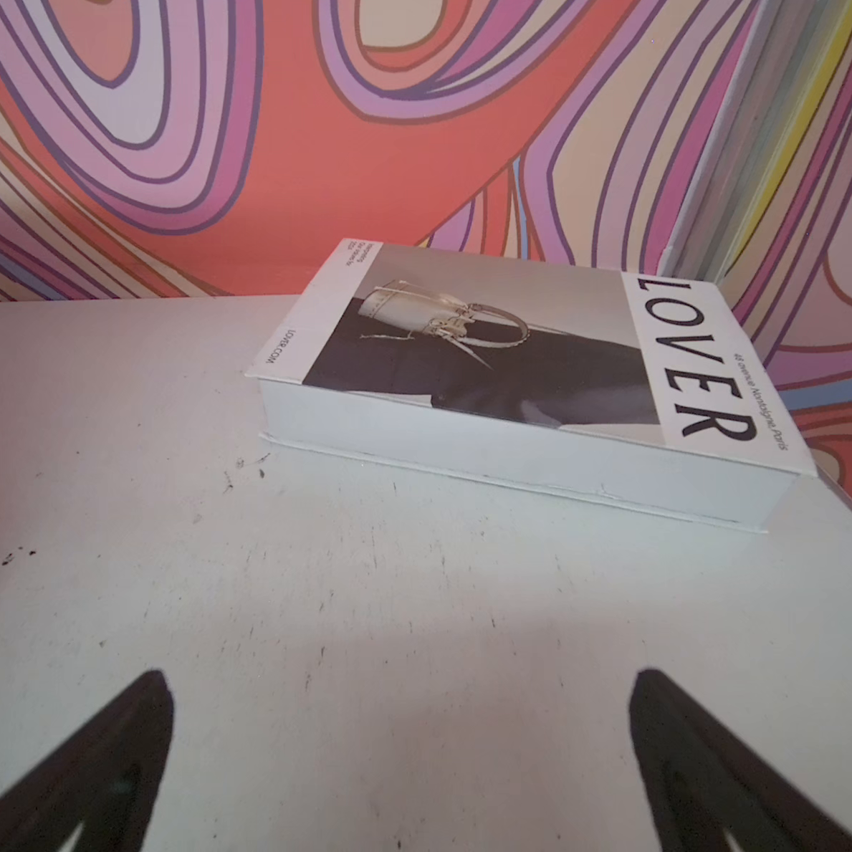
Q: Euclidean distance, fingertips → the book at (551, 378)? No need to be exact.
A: Approximately 19 cm.
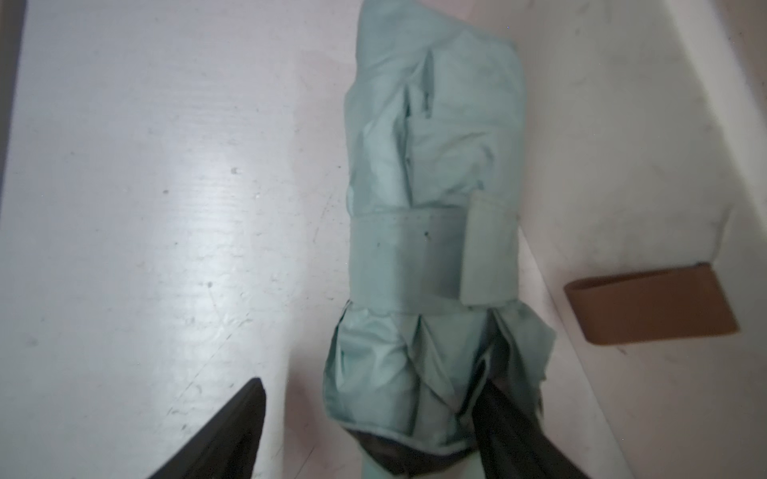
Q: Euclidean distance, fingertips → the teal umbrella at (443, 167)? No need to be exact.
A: Approximately 8 cm.
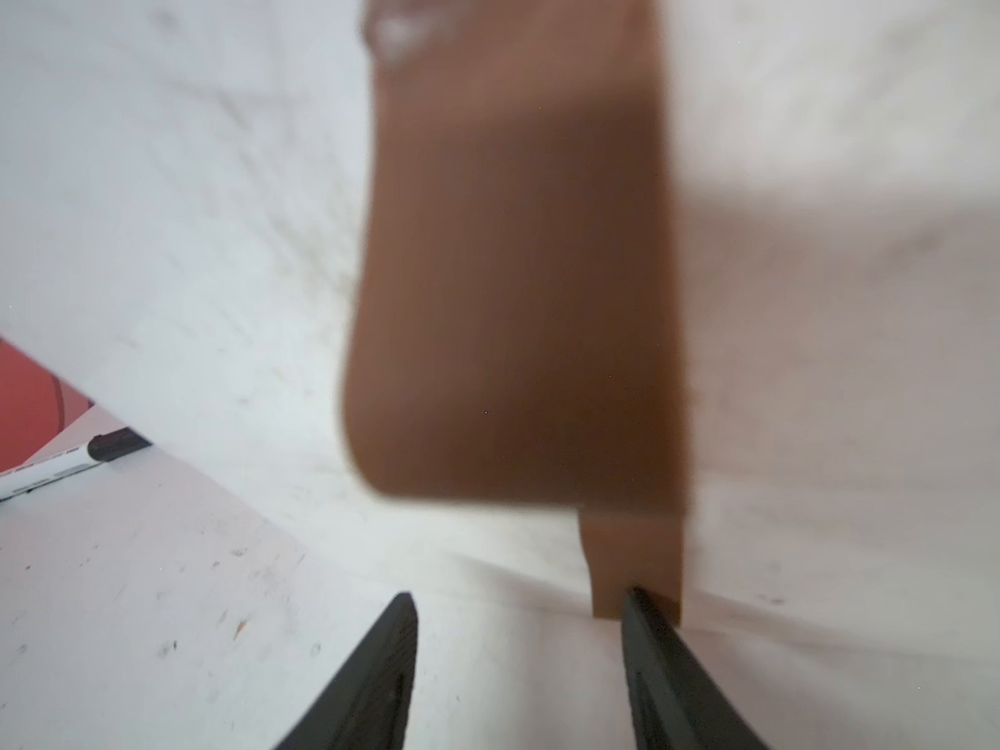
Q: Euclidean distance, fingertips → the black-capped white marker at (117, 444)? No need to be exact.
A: Approximately 32 cm.
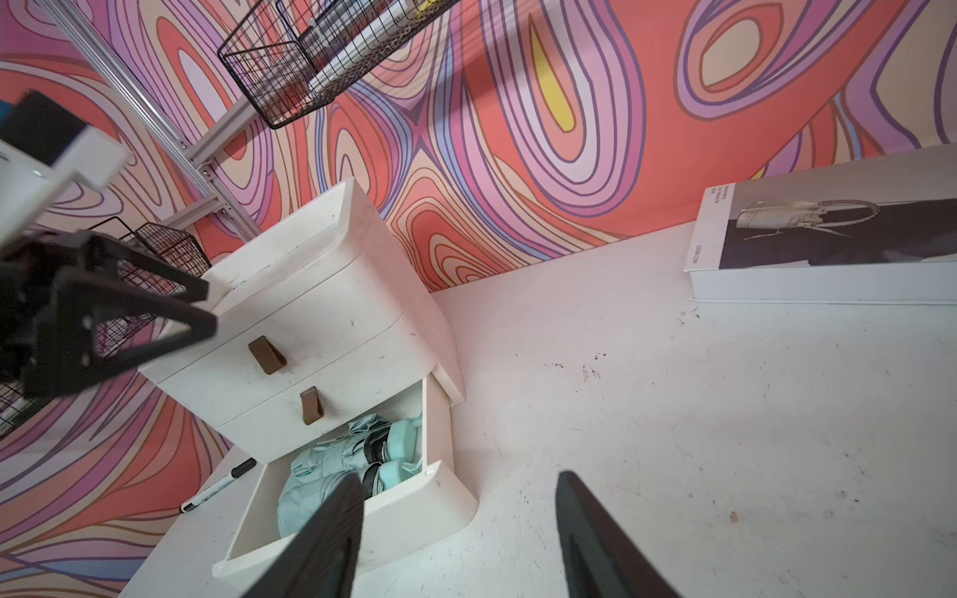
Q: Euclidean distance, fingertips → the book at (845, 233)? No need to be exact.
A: Approximately 43 cm.
